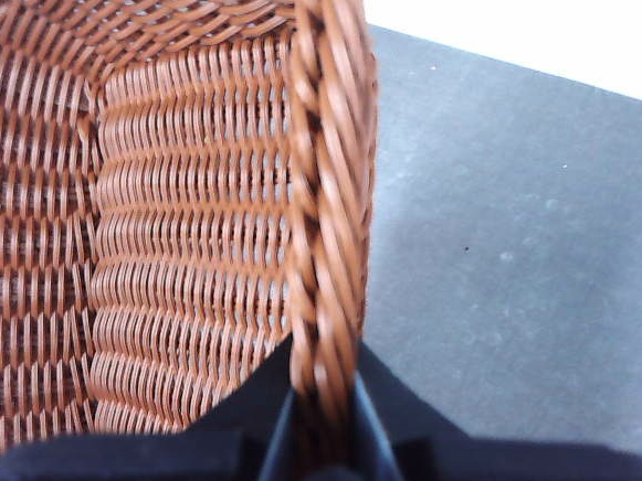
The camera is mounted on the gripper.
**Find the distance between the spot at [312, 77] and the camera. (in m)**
Around 0.101 m.

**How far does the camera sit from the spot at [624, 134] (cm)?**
Around 57.1 cm.

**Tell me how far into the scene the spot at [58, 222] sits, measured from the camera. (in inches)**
Around 9.8 in.

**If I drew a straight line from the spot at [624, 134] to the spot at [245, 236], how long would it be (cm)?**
54.0 cm or so.

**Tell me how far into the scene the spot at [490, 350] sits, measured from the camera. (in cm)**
Roughly 46.7 cm from the viewpoint.

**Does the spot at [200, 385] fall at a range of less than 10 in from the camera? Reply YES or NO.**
YES

